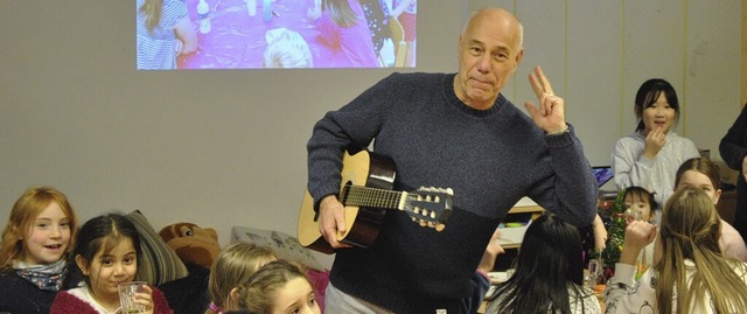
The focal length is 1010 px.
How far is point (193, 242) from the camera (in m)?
5.012
